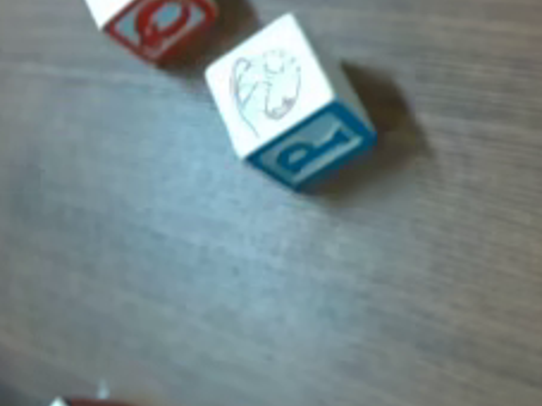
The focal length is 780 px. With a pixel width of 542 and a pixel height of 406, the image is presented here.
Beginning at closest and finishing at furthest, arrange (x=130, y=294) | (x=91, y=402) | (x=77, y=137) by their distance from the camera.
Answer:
1. (x=91, y=402)
2. (x=130, y=294)
3. (x=77, y=137)

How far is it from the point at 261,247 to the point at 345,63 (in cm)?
5.7

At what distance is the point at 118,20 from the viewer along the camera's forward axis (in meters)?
0.230

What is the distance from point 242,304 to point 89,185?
73 millimetres

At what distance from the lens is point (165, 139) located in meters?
0.244

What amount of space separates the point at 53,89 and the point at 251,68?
0.105 meters

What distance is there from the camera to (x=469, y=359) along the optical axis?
184mm

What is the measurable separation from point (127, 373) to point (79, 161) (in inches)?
2.93

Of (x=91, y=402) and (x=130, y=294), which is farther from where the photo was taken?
(x=130, y=294)

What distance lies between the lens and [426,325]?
0.191 meters

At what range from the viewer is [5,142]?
0.279 meters

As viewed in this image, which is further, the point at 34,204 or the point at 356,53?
the point at 34,204

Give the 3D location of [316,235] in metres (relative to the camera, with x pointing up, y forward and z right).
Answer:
(-0.009, 0.211, 0.012)

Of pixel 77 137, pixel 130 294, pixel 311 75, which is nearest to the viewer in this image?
pixel 311 75

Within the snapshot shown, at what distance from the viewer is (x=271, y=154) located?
0.196m

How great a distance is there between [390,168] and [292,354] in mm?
55

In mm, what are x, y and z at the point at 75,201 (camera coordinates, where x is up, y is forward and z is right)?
(1, 255, -65)

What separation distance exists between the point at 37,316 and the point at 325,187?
10.5 centimetres

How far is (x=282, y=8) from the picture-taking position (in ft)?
0.775

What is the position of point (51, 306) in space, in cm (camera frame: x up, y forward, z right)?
(-3.3, 24.8, -7.0)

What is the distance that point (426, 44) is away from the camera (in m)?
0.211

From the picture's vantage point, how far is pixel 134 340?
0.229m

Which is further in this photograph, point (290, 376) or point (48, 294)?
point (48, 294)
